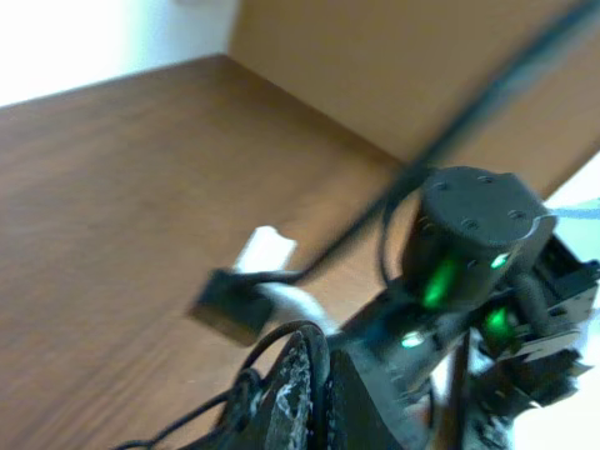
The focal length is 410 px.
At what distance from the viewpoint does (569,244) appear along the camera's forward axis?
0.864 feet

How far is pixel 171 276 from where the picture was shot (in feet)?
1.609

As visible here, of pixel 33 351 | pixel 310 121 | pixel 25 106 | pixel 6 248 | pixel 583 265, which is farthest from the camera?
pixel 310 121

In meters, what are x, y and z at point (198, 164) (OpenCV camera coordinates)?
(-0.163, -0.098, 0.668)

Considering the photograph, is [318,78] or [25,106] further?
[318,78]

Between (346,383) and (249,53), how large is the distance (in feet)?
3.492

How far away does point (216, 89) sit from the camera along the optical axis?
88.2 centimetres

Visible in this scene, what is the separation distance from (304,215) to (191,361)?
1.047 ft

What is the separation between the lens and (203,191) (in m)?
0.623

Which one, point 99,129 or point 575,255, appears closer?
point 575,255

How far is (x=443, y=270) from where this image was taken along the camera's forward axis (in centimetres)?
20.2

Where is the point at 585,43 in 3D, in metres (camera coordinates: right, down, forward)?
(0.511, -0.326, 0.685)

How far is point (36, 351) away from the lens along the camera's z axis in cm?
38.0

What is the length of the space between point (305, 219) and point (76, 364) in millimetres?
382

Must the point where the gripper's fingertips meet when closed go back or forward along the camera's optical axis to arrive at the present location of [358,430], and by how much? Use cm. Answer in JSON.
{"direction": "back", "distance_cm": 3.6}

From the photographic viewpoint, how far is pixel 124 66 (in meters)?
0.770

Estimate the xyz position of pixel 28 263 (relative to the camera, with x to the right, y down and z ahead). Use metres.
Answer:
(-0.281, 0.040, 0.438)

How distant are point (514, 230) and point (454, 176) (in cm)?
4.2

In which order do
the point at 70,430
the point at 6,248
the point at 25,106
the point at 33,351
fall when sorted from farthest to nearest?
the point at 25,106, the point at 6,248, the point at 33,351, the point at 70,430

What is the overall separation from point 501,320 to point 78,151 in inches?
22.60

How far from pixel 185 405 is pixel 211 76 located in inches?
28.91

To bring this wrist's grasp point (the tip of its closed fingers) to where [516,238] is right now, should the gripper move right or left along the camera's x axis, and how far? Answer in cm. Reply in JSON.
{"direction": "right", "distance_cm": 9.6}

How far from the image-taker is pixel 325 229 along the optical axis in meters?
0.669

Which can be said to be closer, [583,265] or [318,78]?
[583,265]

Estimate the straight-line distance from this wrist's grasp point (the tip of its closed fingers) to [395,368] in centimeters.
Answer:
13.6

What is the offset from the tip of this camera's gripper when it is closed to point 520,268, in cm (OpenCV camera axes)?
(12.5, -0.8, 13.7)

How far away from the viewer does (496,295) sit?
9.86 inches
